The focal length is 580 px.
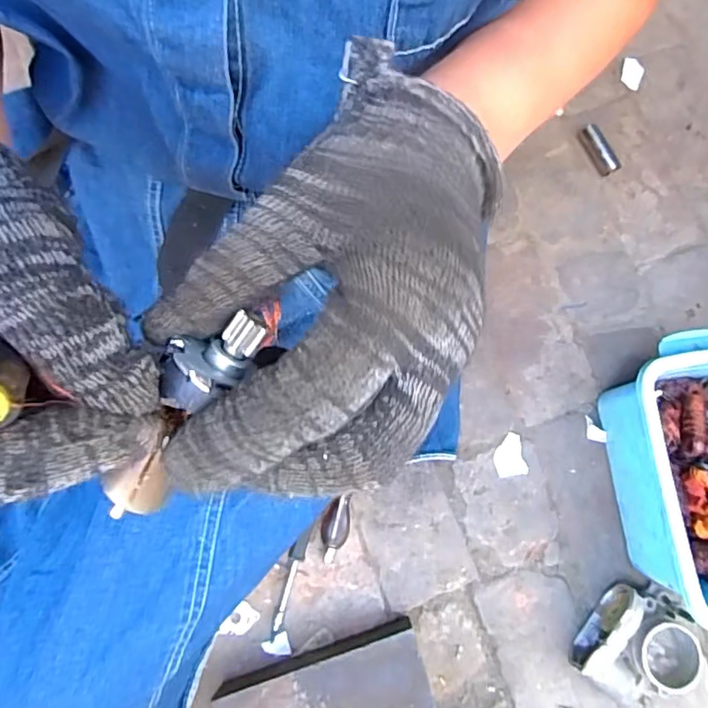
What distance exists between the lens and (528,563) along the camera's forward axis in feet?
2.352

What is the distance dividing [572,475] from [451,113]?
2.097ft

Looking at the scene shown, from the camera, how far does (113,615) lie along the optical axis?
1.162 feet

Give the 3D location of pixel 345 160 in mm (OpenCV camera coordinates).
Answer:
(-2, -61, 173)

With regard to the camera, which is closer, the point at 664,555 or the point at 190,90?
the point at 190,90

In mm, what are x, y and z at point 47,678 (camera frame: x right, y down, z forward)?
(-163, 170, 348)

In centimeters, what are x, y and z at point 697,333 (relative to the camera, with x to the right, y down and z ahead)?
(40.0, -2.7, 64.7)

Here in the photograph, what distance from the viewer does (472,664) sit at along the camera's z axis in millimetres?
703

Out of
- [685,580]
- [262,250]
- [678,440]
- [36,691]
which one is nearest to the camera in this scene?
[262,250]

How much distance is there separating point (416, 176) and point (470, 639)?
667 mm

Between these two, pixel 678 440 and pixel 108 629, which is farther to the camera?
pixel 678 440

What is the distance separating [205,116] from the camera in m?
0.237

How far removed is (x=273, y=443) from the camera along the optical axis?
6.10 inches

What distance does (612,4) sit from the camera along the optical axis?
0.855ft

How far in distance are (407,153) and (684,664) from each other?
2.319 ft

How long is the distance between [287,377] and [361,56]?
111mm

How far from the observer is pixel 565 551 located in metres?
0.717

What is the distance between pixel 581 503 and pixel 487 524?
119mm

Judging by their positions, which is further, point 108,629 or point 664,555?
point 664,555

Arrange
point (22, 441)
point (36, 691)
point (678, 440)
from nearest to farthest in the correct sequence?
point (22, 441)
point (36, 691)
point (678, 440)

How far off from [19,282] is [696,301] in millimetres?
830

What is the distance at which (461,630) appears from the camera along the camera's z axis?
0.708 meters

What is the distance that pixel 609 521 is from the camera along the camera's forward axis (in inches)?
28.13
